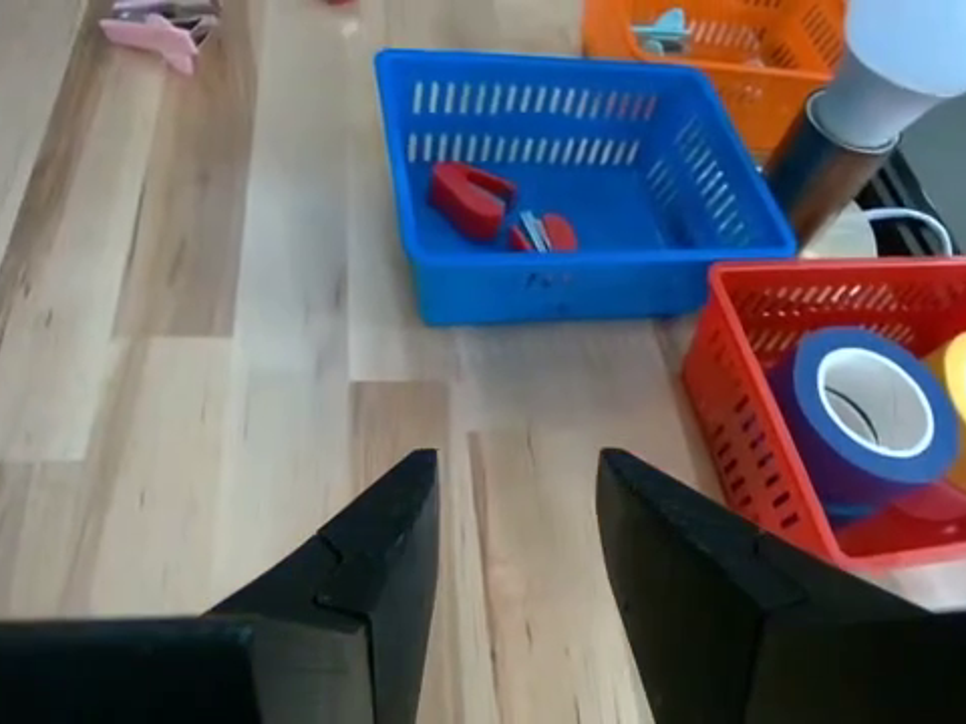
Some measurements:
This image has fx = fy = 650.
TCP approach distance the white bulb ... 13.8 centimeters
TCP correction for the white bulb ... right: 14.1 centimeters and up: 7.8 centimeters
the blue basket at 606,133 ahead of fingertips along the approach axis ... 24.0 centimeters
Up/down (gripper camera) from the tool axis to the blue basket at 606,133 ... up
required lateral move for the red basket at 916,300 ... right
